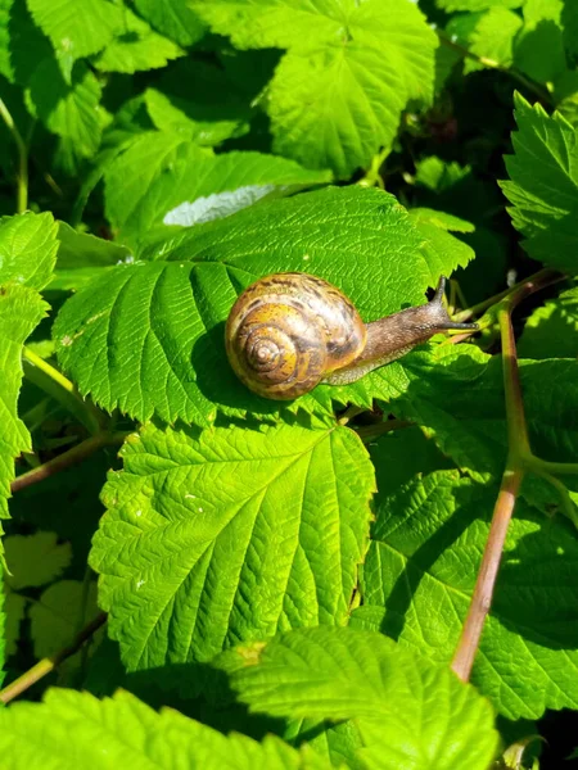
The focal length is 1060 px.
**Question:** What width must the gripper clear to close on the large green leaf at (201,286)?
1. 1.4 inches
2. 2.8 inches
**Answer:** 1

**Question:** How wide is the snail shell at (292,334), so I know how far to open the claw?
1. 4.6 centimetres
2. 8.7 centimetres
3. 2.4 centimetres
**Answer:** 3

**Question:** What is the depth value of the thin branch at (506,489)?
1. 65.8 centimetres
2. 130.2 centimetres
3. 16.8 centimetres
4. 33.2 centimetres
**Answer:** 3

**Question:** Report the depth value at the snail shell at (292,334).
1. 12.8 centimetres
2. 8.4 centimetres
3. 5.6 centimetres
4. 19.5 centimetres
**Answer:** 4

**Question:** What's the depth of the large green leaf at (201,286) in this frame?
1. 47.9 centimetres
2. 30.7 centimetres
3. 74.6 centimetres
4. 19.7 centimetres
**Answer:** 4

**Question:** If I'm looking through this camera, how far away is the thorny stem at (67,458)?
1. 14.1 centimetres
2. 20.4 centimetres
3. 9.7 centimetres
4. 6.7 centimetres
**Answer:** 2

